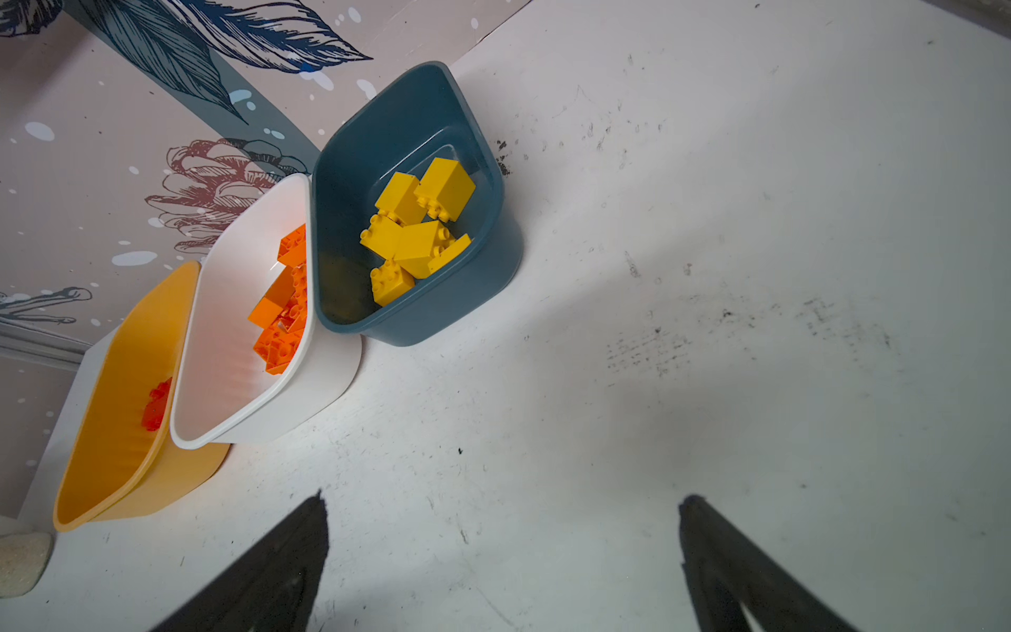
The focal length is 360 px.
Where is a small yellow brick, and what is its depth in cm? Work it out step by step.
Location: (398, 205)
Edge pixels: (385, 188), (425, 213)
Apparent size = √((425 - 385)² + (213 - 188)²) = 47 px
Real size ≈ 4.2 cm
Distance from the camera = focal length · real size / apparent size = 360 · 4.2 / 47 = 32.2 cm
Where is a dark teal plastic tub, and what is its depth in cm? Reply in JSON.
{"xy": [416, 124], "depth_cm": 37.6}
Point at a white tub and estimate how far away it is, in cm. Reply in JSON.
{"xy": [229, 380], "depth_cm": 34.7}
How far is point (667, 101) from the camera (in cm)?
27.3
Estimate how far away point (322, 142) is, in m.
0.522
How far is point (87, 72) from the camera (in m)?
0.408
